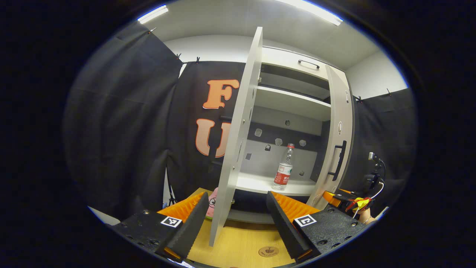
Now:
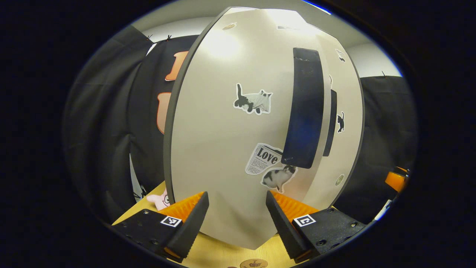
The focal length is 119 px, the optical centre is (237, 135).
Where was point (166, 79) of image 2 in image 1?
[203, 106]
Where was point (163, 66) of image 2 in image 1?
[198, 92]
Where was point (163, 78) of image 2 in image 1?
[200, 105]
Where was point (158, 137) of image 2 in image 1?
[196, 155]
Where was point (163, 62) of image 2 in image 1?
[197, 88]
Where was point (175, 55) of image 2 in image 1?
[209, 82]
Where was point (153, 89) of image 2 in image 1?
[189, 113]
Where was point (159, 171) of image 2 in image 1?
[190, 181]
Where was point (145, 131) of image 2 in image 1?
[182, 148]
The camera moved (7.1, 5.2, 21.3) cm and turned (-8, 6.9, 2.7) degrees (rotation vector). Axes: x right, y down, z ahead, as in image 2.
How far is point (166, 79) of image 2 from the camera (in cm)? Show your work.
In image 1: (203, 106)
Lens distortion: too large to triangulate
Depth by eye ≈ 60.0 cm
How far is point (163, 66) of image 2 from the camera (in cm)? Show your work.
In image 1: (198, 92)
Lens distortion: too large to triangulate
Depth by eye ≈ 58.7 cm
